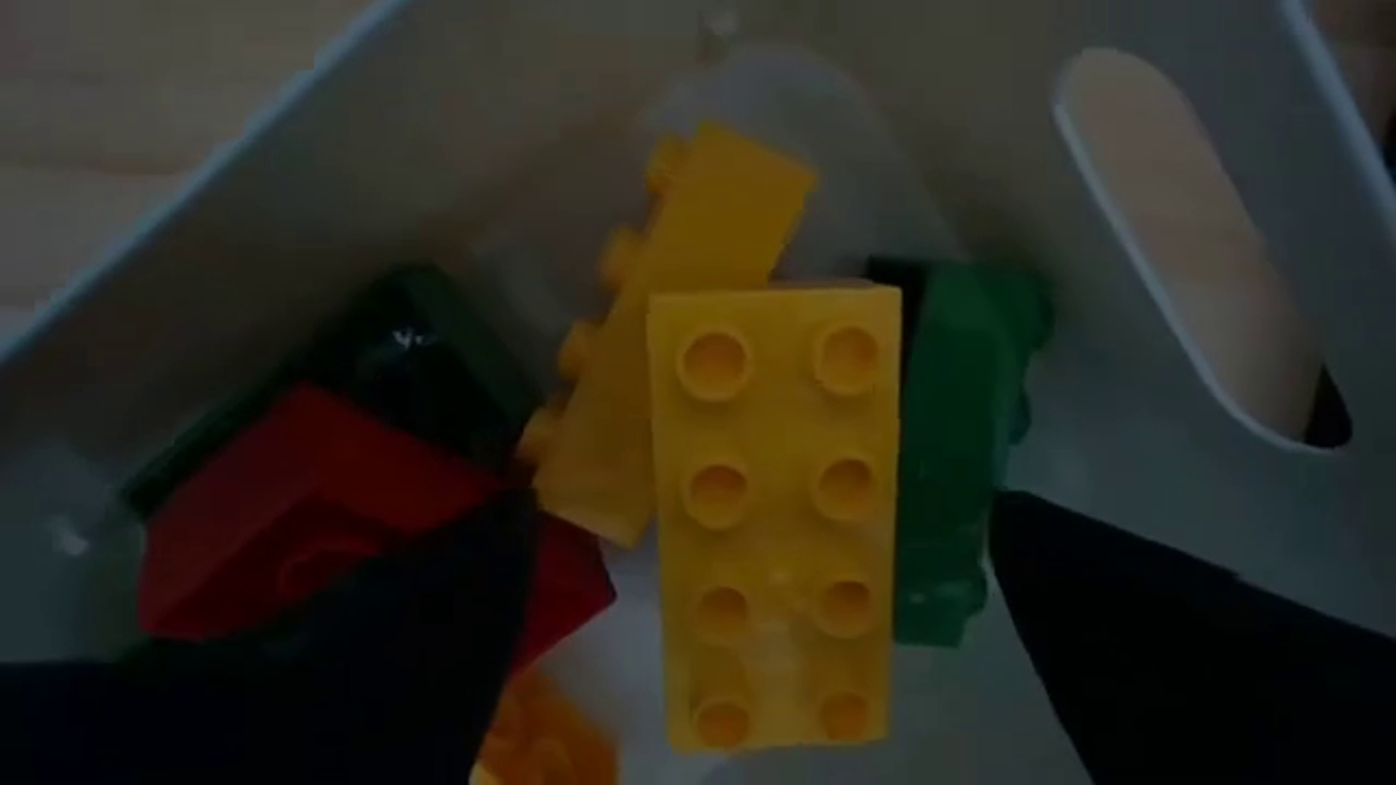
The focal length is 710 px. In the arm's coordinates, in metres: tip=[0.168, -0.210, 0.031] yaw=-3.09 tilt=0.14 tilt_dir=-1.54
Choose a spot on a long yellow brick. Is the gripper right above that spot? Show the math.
Long yellow brick: pixel (777, 513)
Going straight down, the gripper lands at: (774, 517)
Offset right in the image ≈ -0.002 m
Offset up in the image ≈ 0.006 m
Image right, in the arm's axes = (cos(yaw), sin(yaw)) = (cos(-3.09), sin(-3.09)) = (-0.999, -0.052)
Image up, in the arm's axes = (-sin(yaw), cos(yaw)) = (0.052, -0.999)
Move = offset right × image right + offset up × image up = -0.002 × (-0.999, -0.052) + 0.006 × (0.052, -0.999) = (0.002, -0.006) m
Goal = tip + move = (0.168, -0.210) + (0.002, -0.006) = (0.170, -0.216) m
Distance to move = √(0.002² + (-0.006)²) = 0.006 m
Lined up (within 0.02 m)? 0.006 < 0.02, so yes
